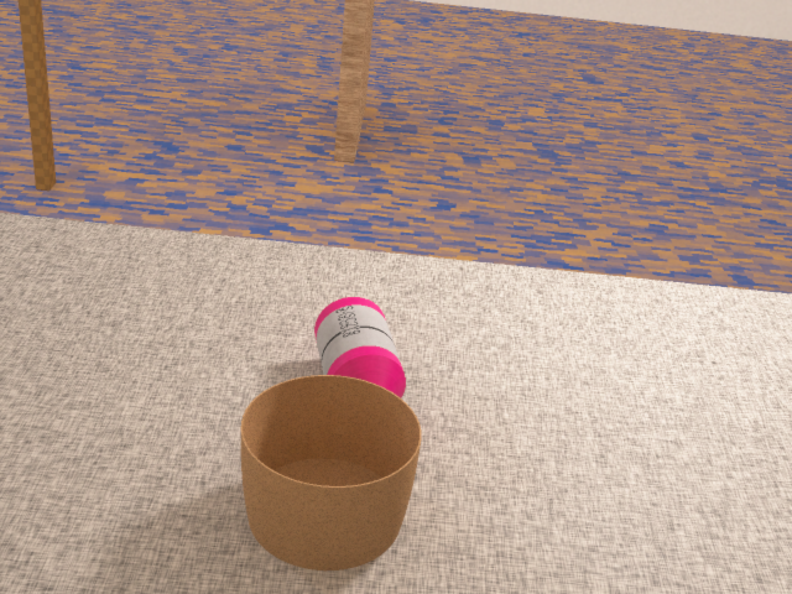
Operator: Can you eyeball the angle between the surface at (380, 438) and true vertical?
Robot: Roughly 5 degrees
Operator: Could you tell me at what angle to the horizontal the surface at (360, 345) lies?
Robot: Roughly 10 degrees
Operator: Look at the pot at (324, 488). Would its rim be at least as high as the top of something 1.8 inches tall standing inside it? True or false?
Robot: True
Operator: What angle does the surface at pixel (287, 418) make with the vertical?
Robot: Roughly 4 degrees
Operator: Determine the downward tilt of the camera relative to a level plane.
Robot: Roughly 30 degrees
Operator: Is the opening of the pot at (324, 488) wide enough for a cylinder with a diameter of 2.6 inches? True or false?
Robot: True
